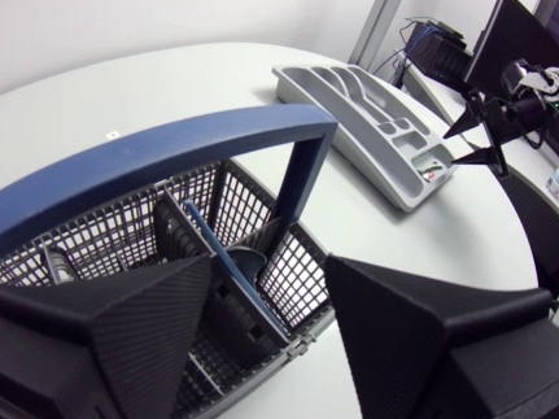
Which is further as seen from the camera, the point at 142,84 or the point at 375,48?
the point at 375,48

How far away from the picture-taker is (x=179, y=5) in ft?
1.754

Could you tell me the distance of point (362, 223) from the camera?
0.398 m

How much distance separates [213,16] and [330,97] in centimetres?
39.4

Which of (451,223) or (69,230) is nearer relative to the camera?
(69,230)

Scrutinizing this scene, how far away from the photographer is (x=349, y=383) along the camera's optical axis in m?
0.254

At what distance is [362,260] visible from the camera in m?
0.358

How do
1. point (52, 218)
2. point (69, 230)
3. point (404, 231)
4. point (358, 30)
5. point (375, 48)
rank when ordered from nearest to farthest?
1. point (52, 218)
2. point (69, 230)
3. point (404, 231)
4. point (375, 48)
5. point (358, 30)

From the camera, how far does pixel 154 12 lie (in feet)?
1.657

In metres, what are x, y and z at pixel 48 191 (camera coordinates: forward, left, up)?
(0.059, 0.060, 0.004)

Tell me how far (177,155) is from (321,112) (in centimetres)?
8.2

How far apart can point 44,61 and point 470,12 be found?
2.240 m

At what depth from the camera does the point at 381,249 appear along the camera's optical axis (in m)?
0.378

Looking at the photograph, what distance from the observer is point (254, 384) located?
0.133 meters

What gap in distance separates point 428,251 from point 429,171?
21.0 cm

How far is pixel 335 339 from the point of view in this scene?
28.2cm

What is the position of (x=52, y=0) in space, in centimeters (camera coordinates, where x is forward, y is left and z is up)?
(31.4, 42.2, 38.0)

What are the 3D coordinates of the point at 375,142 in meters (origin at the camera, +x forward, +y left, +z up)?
(0.495, -0.172, 0.118)

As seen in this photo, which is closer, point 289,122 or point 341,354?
point 289,122

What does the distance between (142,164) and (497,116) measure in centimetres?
45.5

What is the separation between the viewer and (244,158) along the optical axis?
1.352ft

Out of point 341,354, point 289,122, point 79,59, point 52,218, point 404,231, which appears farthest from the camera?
point 79,59
